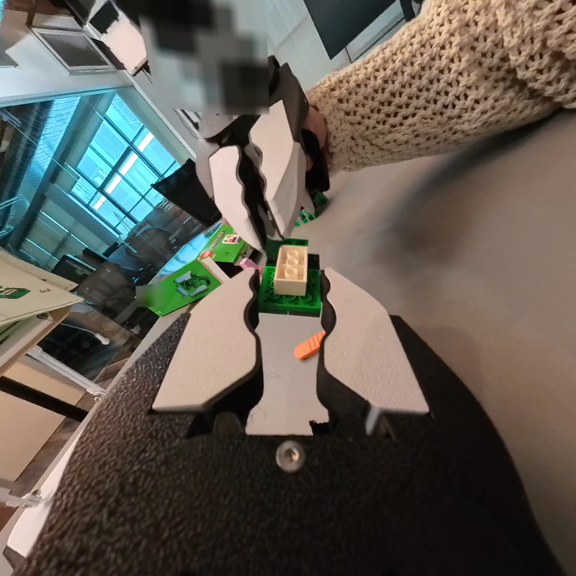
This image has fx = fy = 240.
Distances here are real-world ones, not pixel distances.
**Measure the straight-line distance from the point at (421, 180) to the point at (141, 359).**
347 mm.

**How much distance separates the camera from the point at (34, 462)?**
2419 mm.

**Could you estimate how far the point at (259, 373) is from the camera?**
73 mm.

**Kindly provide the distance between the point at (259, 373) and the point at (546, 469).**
121 mm.

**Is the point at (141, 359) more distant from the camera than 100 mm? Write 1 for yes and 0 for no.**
0

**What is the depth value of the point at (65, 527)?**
43 mm.

